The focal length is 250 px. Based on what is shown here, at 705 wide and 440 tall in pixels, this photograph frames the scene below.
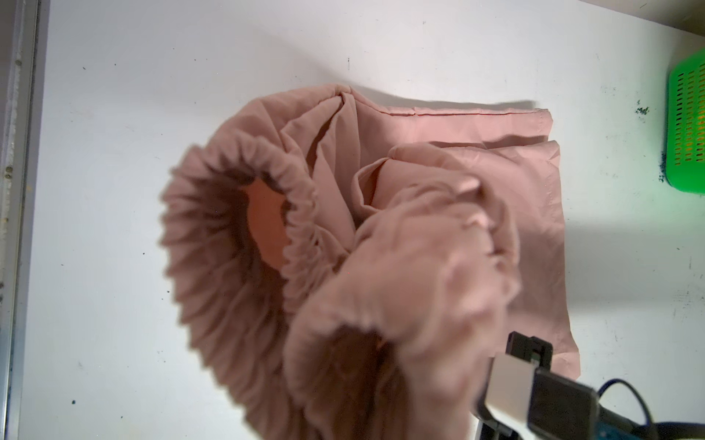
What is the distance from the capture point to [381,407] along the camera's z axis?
89 millimetres

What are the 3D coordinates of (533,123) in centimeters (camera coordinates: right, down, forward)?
(25.0, -11.7, 33.9)

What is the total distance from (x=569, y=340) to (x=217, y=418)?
0.451 m

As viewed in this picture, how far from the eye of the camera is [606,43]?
1.246ft

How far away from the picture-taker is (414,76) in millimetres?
314

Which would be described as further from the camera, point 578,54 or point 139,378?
point 578,54

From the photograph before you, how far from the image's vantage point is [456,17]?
328mm

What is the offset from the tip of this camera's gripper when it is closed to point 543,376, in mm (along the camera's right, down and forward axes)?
(109, 34, 45)

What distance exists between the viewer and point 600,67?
37.7 cm

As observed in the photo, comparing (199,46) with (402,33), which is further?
(402,33)

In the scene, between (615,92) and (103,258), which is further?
(615,92)

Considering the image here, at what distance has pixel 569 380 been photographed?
5.27 inches

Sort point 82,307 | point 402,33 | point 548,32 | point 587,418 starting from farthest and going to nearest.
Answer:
point 548,32
point 402,33
point 82,307
point 587,418

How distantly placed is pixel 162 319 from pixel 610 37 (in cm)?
70.3

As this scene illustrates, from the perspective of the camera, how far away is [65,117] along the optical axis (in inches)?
9.43

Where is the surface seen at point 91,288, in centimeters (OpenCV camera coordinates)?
(-25.2, 6.7, 24.1)

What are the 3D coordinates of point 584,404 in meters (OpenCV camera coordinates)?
(0.119, 0.091, 0.126)

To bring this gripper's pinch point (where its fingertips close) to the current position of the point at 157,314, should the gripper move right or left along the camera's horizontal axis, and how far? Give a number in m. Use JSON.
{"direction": "left", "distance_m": 0.196}

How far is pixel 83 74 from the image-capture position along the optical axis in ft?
0.797

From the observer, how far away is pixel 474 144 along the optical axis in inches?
12.84

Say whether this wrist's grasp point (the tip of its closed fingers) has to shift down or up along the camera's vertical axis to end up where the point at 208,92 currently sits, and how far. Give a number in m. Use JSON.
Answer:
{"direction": "up", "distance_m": 0.173}

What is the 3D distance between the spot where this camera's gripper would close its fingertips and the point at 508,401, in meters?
0.114

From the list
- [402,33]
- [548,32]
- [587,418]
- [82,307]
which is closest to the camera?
[587,418]

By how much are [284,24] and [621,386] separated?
664 millimetres

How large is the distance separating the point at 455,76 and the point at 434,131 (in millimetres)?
81

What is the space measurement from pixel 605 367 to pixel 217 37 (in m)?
0.661

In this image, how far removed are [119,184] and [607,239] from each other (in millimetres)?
635
